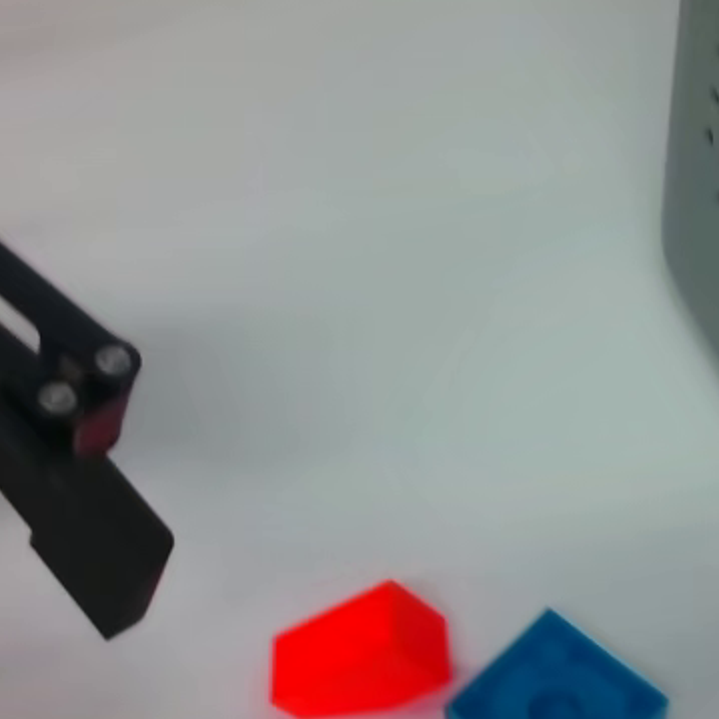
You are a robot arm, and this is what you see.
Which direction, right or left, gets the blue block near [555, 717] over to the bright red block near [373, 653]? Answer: left
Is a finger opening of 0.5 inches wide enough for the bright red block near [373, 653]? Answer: no
